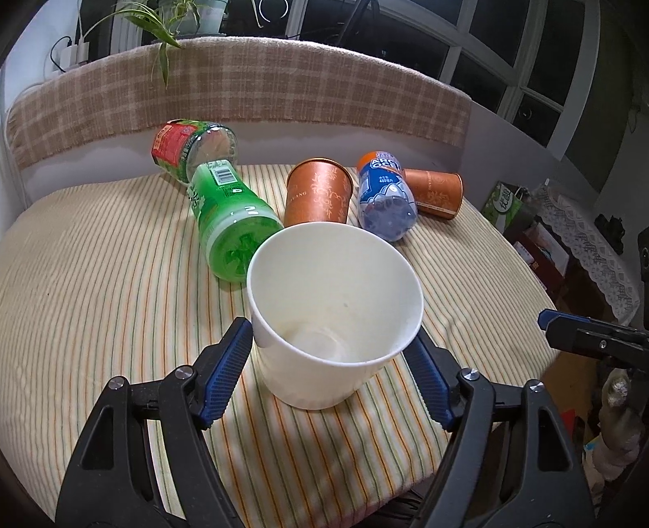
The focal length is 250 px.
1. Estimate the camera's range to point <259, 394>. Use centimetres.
The depth of point <259, 394> is 14.5 cm.
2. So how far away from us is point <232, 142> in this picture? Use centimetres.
Seen from the camera, point <232, 142> lies at a depth of 26.0 cm.
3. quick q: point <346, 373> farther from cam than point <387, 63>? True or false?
False
